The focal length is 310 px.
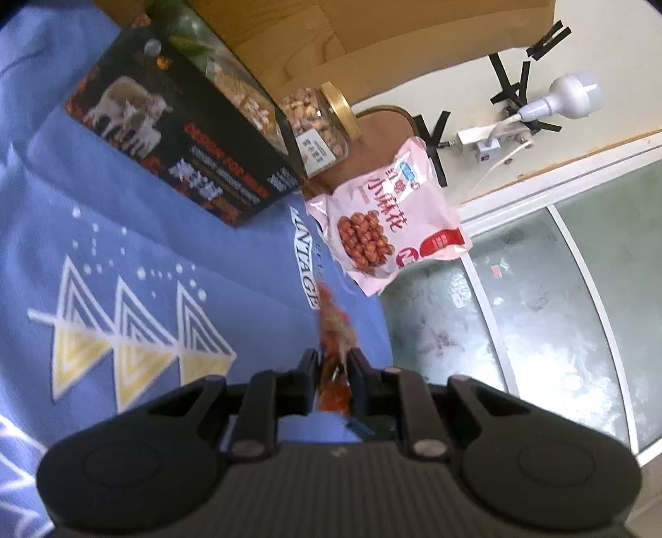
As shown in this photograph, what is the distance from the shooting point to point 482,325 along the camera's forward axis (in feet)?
2.114

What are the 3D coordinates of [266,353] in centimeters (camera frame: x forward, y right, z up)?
(24.7, -6.0, -5.8)

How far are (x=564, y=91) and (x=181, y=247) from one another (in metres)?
0.540

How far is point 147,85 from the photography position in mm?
132

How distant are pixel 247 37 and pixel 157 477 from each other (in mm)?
407

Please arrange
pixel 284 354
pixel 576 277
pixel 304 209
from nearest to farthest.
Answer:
pixel 284 354 < pixel 304 209 < pixel 576 277

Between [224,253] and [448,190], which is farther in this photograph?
[448,190]

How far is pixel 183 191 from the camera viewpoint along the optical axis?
21.8cm

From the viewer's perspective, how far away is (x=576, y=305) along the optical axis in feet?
1.831

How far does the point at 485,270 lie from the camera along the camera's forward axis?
0.677 meters

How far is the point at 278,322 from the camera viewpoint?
28.4 centimetres

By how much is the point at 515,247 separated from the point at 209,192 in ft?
2.253

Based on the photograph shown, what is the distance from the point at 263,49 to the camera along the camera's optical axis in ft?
0.951

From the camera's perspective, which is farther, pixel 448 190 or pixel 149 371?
pixel 448 190

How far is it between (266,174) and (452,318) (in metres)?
0.575

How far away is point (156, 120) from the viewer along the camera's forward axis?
15.7cm

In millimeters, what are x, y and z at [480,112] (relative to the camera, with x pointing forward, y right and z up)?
(450, 256, 309)

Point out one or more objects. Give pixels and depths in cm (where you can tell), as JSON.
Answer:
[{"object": "orange-red snack packet", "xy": [333, 326]}, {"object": "pink snack bag", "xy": [384, 223], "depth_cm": 50.1}, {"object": "blue cloth", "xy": [144, 248], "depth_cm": 16.3}]
